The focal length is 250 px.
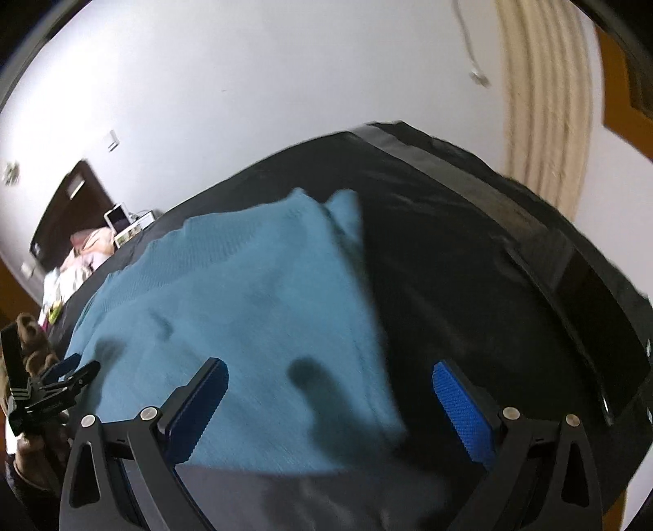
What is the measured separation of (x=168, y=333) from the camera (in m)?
0.202

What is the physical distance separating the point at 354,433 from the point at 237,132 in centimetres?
101.8

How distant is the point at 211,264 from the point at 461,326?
24.4cm

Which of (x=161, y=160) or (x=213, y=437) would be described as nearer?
(x=213, y=437)

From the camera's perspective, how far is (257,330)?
17.5cm

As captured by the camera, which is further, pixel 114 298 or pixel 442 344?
pixel 114 298

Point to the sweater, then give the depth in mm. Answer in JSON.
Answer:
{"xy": [244, 294], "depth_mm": 205}

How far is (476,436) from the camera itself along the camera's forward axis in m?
0.063

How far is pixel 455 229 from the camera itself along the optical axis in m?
0.198

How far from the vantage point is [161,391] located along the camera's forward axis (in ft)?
0.526

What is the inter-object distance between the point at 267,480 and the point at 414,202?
0.880 feet

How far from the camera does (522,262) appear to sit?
153mm

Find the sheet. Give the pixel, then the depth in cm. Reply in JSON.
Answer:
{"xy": [469, 286], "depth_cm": 15.8}

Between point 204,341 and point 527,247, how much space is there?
0.918 ft

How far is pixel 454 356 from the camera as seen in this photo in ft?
0.434

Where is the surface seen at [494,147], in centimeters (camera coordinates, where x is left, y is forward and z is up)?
(-69.6, 77.3, 59.0)

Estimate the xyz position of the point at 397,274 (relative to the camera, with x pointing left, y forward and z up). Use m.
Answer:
(-0.051, 0.185, 0.009)

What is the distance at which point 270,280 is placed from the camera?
206 millimetres

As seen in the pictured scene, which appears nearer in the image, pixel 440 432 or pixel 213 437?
pixel 440 432
